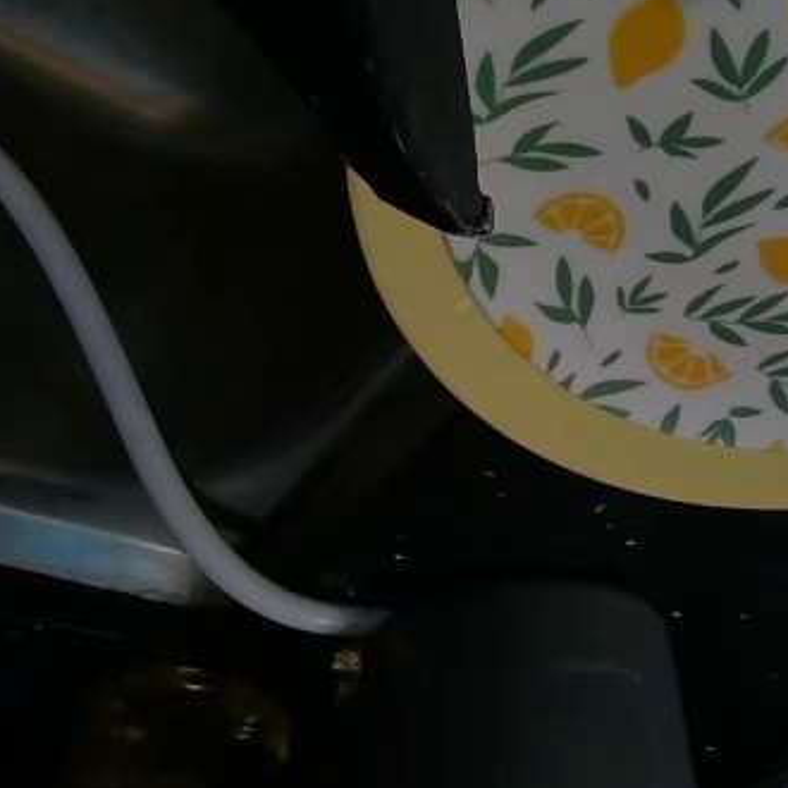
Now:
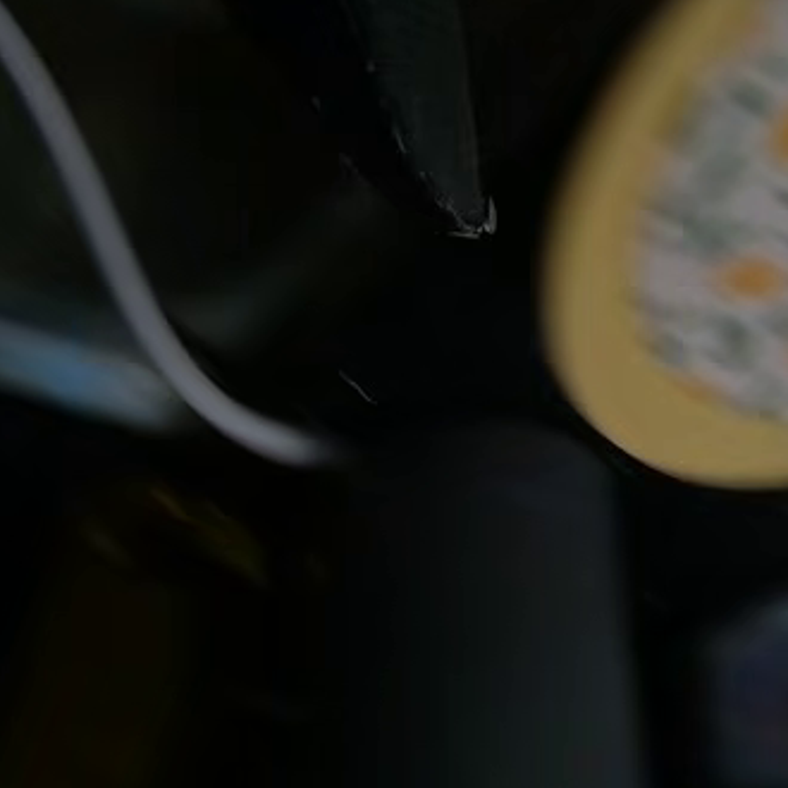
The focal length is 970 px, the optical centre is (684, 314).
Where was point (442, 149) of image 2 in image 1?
on the gripper
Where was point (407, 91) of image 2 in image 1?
on the gripper
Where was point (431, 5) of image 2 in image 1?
on the gripper
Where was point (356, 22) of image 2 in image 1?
on the gripper
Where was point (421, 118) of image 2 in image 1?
on the gripper
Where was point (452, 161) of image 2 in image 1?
on the gripper
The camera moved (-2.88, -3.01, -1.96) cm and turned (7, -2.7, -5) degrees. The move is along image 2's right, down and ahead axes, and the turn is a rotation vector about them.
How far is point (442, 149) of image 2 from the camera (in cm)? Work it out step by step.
Match in image 1: it moves with the camera, so can't triangulate
Depth by eye: about 9.4 cm
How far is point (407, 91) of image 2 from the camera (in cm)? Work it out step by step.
Match in image 1: it moves with the camera, so can't triangulate
Depth by eye: about 8.4 cm
